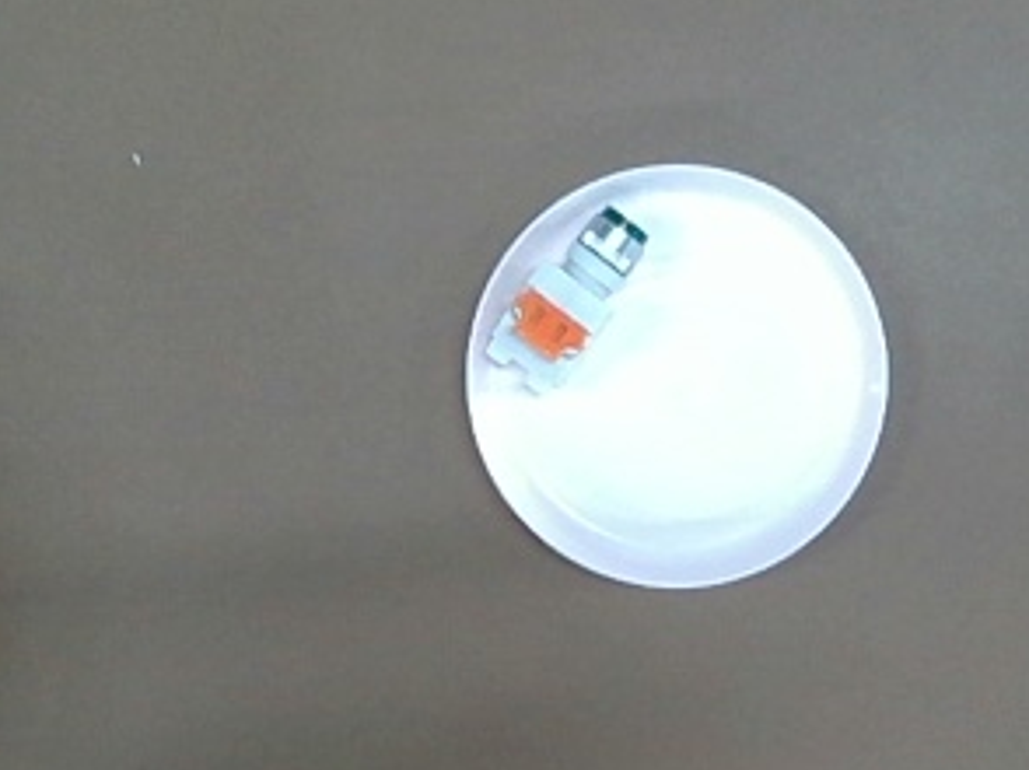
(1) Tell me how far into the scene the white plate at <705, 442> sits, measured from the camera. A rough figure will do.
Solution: The z-distance from the camera to the white plate at <705, 442> is 61cm.
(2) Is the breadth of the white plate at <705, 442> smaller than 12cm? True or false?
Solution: False
